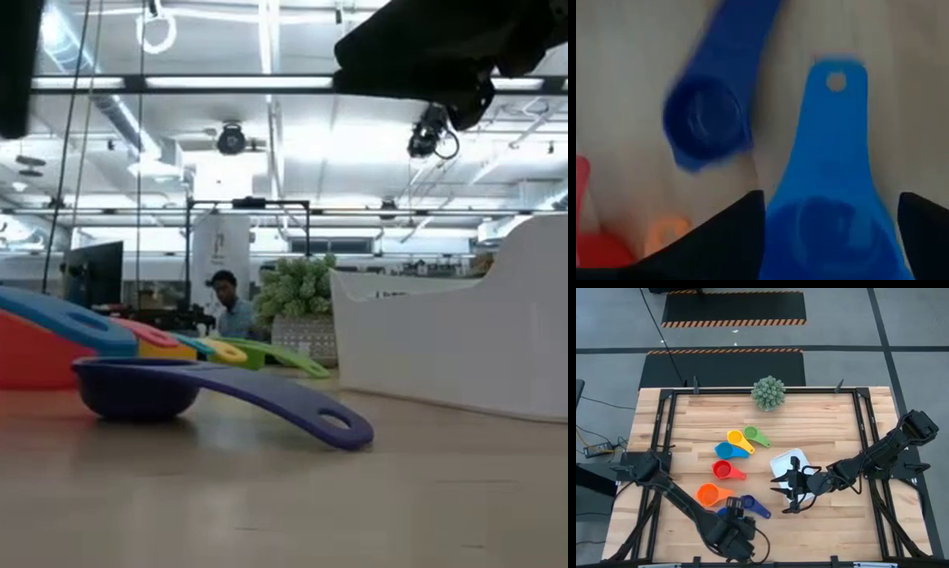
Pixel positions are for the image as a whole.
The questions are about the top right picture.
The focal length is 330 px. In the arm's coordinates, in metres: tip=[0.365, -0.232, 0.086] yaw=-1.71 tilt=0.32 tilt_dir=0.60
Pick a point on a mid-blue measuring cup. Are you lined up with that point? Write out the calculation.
Mid-blue measuring cup: pixel (827, 257)
Going straight down, the gripper lands at: (856, 176)
Offset right in the picture: about -0.015 m
Offset up in the picture: about -0.047 m
Picture right, in the arm's axes = (cos(yaw), sin(yaw)) = (cos(-1.71), sin(-1.71)) = (-0.139, -0.990)
Picture up, in the arm's axes = (-sin(yaw), cos(yaw)) = (0.990, -0.139)
Move = offset right * picture right + offset up * picture up = -0.015 * (-0.139, -0.990) + (-0.047) * (0.990, -0.139) = (-0.044, 0.021) m
Goal = tip + move = (0.365, -0.232) + (-0.044, 0.021) = (0.321, -0.211) m
Length of the move = sqrt((-0.044)^2 + 0.021^2) = 0.049 m
Lined up (within 0.02 m)? 0.049 >= 0.02, so no
